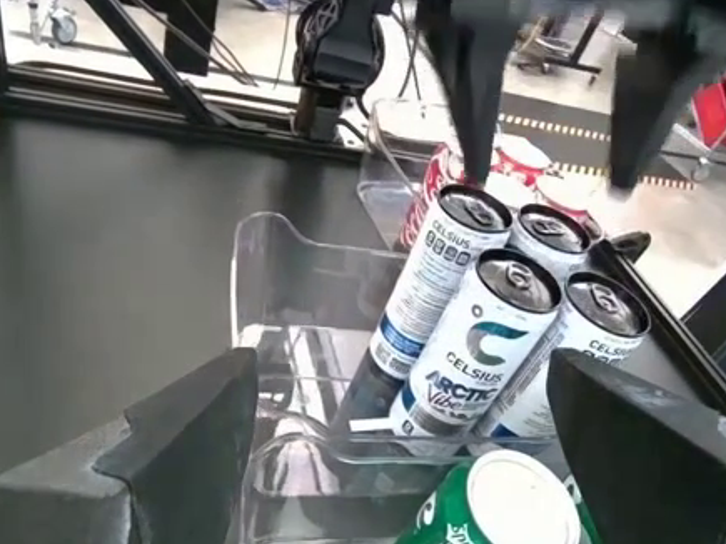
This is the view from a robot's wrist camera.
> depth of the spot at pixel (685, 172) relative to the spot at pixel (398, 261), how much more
323.9 cm.
